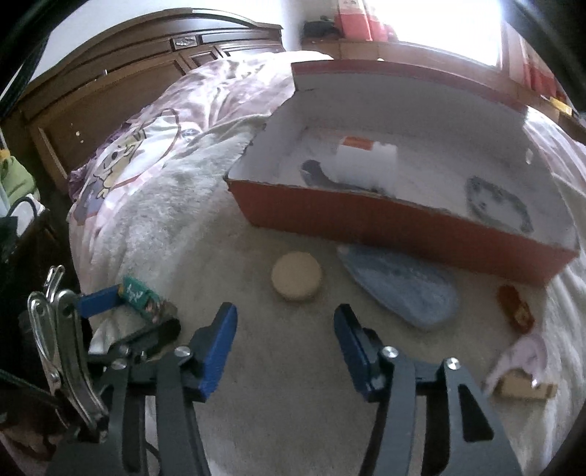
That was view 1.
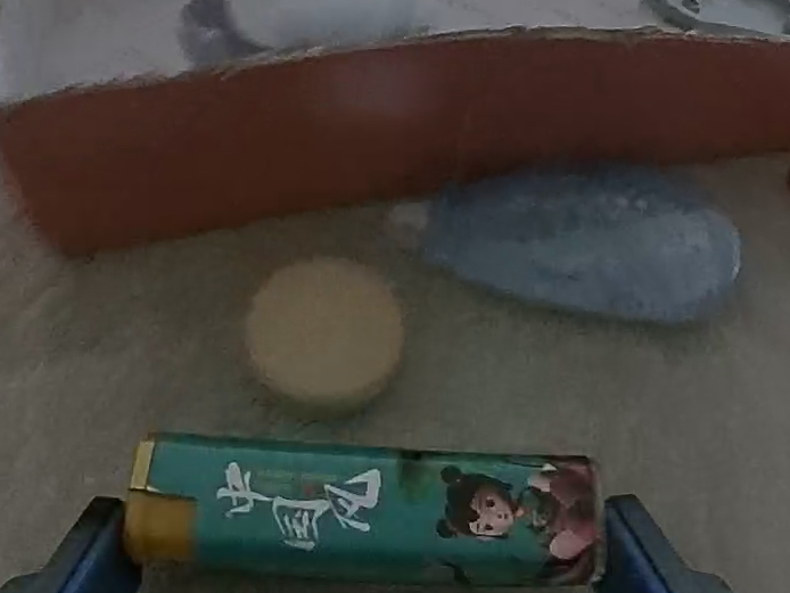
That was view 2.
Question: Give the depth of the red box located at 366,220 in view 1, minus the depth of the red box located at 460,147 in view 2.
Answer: -3.0 cm

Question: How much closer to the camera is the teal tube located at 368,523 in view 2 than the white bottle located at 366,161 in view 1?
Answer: 3.5 cm

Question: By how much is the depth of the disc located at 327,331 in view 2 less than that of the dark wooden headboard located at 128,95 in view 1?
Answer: 41.5 cm

